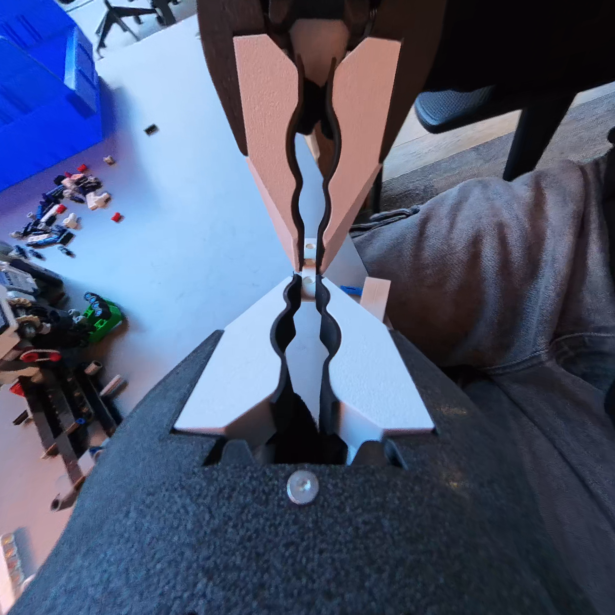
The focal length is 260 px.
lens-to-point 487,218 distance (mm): 285
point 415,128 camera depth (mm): 1217
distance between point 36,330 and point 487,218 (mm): 411
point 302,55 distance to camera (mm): 117
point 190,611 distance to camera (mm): 37
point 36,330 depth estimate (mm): 172
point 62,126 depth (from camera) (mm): 298
